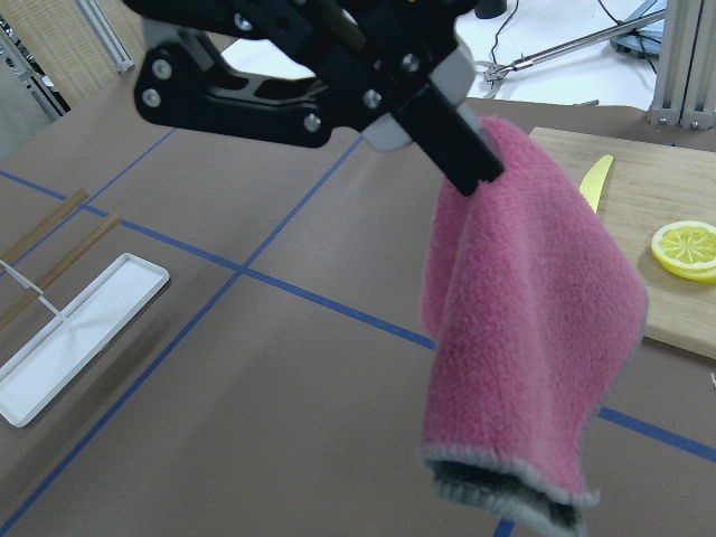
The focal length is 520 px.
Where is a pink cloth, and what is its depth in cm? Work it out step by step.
Pixel: (535, 297)
Edges: (480, 506), (563, 172)
Apparent size = √((563 - 480)² + (506 - 172)²) = 344 px
True size ≈ 11.8 cm
Distance = focal length × true size / apparent size = 520 × 11.8 / 344 = 17.8 cm
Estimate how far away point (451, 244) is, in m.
0.21
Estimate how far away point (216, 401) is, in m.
0.53
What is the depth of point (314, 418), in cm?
47.9
